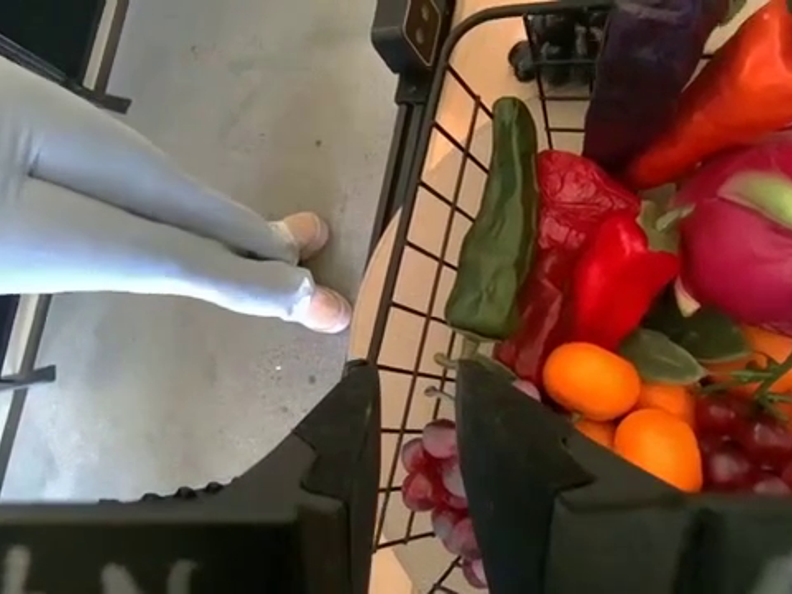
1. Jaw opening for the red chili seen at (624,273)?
1.5 inches
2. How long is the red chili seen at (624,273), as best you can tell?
2.3 inches
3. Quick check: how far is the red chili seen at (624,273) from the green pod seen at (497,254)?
2.2 inches
